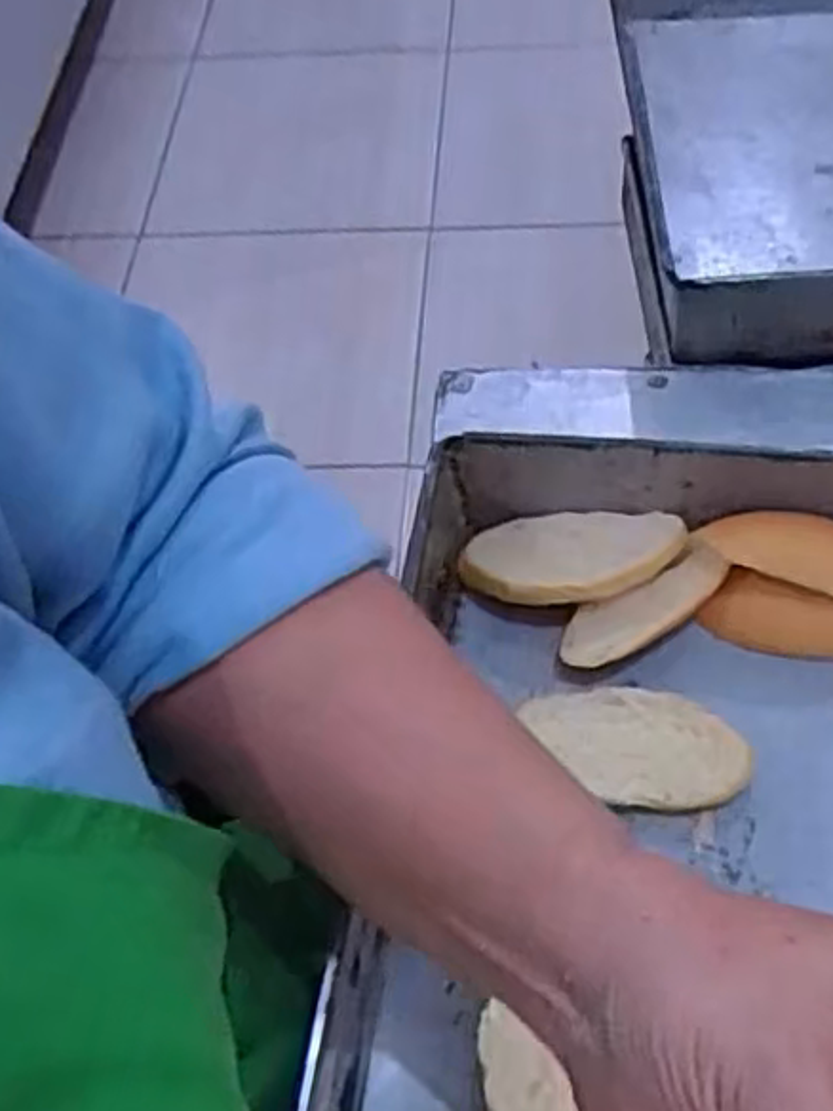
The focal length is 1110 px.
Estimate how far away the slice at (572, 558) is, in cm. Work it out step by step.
Edges: (457, 562), (681, 552)
Physical size ≈ 9.4 cm
Size in pixels = √((681 − 457)² + (562 − 552)²) = 224 px
Distance = focal length × physical size ÷ size in pixels = 1110 × 9.4 ÷ 224 = 46.6 cm
